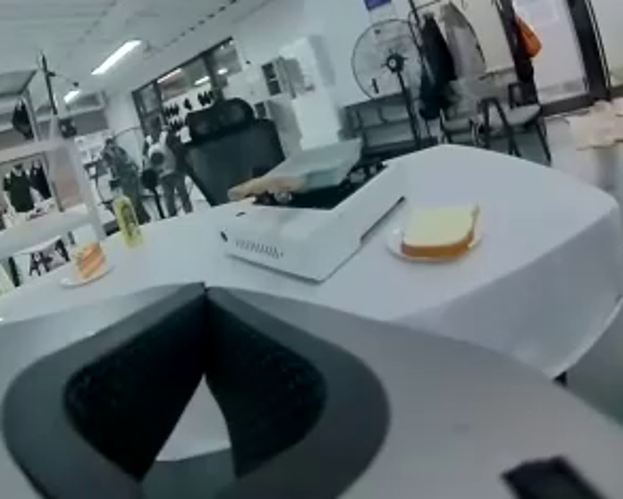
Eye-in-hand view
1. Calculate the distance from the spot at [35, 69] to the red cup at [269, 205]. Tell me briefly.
No red cup in view, so I can't say.
